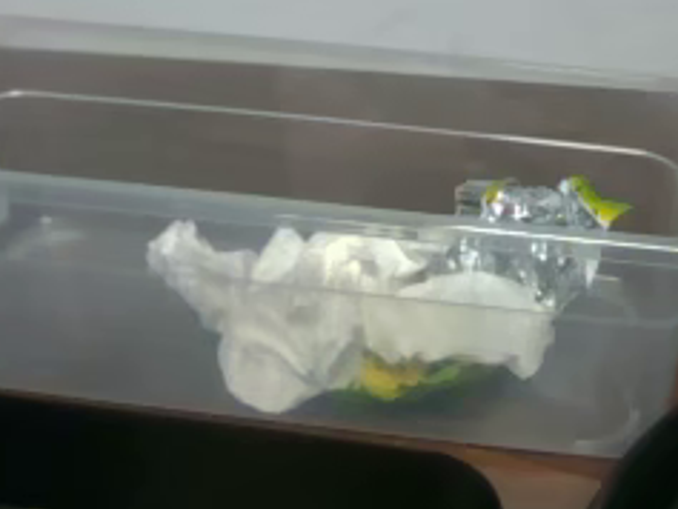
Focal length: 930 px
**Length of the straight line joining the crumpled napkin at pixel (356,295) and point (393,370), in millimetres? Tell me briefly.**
They're about 33 mm apart.

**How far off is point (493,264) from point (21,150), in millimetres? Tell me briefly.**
I'd say 255 mm.

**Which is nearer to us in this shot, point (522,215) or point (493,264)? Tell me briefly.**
That's point (493,264).

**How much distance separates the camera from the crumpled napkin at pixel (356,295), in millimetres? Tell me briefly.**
About 309 mm.

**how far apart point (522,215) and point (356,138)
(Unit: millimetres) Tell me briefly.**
Around 87 mm, point to point.

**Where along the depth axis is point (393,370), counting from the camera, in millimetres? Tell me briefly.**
I'd say 325 mm.

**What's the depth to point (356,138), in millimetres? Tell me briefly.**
412 mm.

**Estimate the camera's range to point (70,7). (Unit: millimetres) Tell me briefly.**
It's about 661 mm away.

